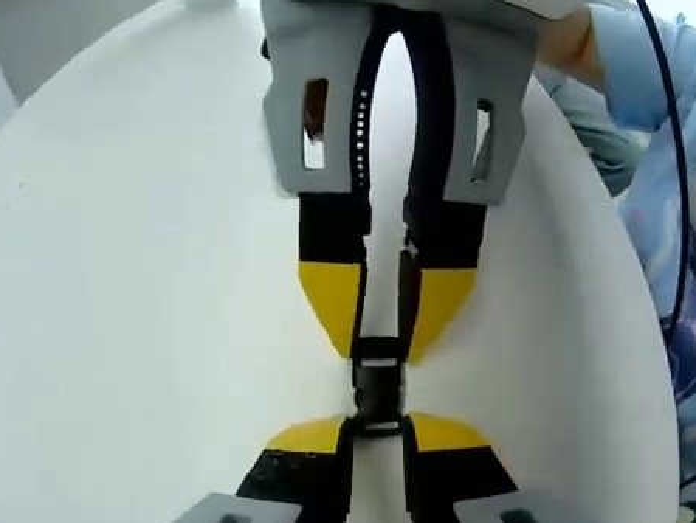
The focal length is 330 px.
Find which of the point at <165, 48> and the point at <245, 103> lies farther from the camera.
It would be the point at <165, 48>.
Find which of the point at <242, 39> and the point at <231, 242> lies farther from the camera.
It would be the point at <242, 39>.
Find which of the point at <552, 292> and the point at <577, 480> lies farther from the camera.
It would be the point at <552, 292>.
